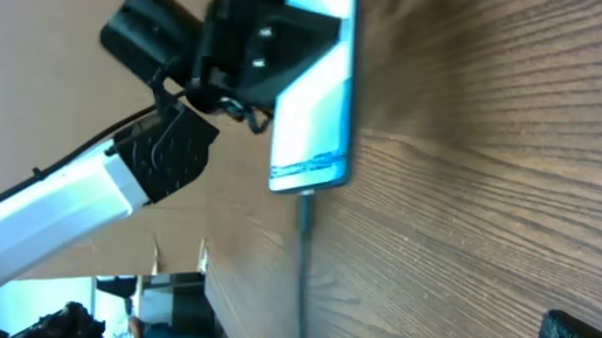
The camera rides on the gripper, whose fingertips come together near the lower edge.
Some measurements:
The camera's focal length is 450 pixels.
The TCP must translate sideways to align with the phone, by 0.008 m to the left.
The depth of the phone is 0.238 m.
